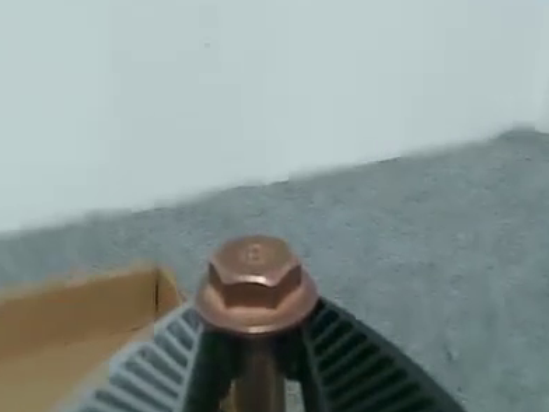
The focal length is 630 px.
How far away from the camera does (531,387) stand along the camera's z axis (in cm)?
33.6

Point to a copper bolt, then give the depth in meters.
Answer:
(258, 293), 0.109 meters

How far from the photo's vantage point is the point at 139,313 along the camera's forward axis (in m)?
0.363

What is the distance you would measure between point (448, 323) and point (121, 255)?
22.6cm

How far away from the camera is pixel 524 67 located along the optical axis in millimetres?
657

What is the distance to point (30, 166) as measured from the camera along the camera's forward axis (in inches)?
17.10

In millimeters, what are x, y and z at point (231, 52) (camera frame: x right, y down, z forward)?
(-31, -114, 472)

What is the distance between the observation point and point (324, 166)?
0.580m

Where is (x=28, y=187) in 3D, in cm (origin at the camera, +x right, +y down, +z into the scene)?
(-16.7, -1.3, 44.2)

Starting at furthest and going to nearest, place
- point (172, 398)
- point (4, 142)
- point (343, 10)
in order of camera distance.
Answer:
point (343, 10) → point (4, 142) → point (172, 398)

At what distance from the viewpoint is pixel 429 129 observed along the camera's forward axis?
632mm

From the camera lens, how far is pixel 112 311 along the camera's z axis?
1.166 ft

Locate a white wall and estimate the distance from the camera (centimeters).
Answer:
[214, 11], 45.0 centimeters

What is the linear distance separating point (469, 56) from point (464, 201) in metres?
0.162

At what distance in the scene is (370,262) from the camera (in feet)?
1.444

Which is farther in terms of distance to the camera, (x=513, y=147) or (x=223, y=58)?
(x=513, y=147)

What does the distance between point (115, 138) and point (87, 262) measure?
90mm

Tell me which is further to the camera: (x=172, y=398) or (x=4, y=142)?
(x=4, y=142)

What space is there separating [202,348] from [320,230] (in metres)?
0.369
